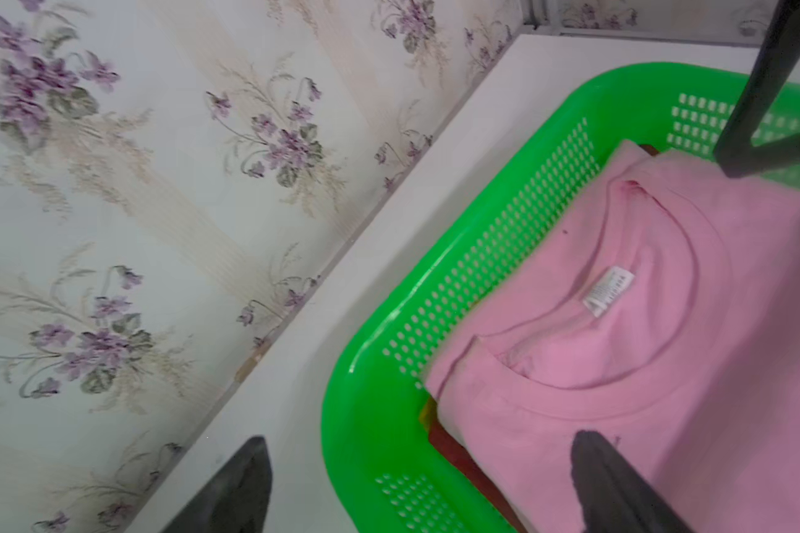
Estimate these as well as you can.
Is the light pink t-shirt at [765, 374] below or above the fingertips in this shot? above
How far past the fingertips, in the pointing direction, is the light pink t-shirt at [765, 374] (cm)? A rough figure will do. 10 cm
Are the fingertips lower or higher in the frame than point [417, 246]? lower
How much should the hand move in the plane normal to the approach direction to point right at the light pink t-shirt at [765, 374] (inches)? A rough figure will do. right: 7 in, down: 3 in
